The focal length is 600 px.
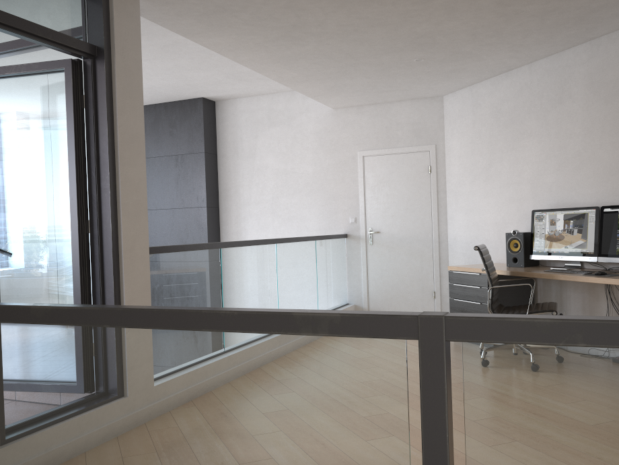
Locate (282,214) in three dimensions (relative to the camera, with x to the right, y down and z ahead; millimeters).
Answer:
(-355, -238, 7962)

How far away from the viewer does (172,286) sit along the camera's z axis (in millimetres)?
4225

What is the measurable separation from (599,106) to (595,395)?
460 cm

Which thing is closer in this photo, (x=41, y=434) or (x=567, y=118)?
(x=41, y=434)

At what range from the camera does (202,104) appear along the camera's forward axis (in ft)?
26.4

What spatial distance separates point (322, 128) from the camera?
771cm

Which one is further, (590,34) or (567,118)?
(567,118)

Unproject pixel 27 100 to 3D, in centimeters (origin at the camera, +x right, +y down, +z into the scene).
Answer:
(-174, -82, 368)

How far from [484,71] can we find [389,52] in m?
1.32

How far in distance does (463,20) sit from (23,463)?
13.4ft

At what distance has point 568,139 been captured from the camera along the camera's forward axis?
5.36m

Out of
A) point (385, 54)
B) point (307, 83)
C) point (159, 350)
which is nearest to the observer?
point (159, 350)

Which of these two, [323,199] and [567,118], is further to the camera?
[323,199]

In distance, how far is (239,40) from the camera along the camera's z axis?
15.6 ft

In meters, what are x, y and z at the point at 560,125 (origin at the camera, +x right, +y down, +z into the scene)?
(2.29, -0.97, 5.45)

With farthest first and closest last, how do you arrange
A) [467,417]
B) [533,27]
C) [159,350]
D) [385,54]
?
1. [385,54]
2. [533,27]
3. [159,350]
4. [467,417]

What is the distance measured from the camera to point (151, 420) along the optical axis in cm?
149

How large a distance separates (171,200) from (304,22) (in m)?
4.44

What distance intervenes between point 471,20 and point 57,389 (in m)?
3.99

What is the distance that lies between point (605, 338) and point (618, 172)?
4.36 m

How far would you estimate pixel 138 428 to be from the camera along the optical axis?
151cm

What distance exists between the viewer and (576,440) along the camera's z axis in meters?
1.11

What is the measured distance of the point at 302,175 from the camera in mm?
7839
